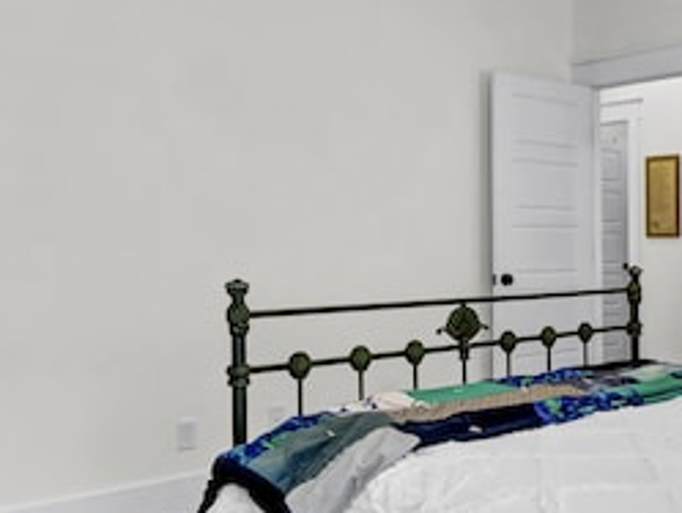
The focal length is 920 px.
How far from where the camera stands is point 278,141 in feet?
13.1

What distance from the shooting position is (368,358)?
2445mm

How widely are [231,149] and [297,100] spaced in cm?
39

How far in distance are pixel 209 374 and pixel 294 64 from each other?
135 centimetres

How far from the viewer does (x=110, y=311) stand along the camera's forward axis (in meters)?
3.61

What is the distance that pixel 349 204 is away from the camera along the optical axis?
4203mm

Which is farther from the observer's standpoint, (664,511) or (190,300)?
(190,300)

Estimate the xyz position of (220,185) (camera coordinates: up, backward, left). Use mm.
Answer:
(286, -3854, 457)

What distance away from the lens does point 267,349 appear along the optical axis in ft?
12.8

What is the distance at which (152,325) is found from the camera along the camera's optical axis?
12.1 ft

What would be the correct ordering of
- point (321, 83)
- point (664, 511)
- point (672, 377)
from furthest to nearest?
point (321, 83), point (672, 377), point (664, 511)

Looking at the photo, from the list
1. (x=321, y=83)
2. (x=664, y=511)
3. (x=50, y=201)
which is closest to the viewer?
(x=664, y=511)

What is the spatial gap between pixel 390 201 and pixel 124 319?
1.32m

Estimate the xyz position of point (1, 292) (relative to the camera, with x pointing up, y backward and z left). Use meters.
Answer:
(-0.12, -3.41, 1.11)

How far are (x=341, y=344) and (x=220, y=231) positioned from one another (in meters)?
0.76

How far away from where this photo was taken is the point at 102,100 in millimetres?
3603

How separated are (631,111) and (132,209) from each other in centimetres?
399

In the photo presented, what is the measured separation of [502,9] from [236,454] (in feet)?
11.5

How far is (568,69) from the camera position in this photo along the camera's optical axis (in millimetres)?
5000

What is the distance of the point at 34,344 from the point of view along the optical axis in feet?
11.4

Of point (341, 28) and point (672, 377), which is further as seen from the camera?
point (341, 28)

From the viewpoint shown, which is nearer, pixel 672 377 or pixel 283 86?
pixel 672 377

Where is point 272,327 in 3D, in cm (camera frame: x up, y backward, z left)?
(-30, -395, 26)
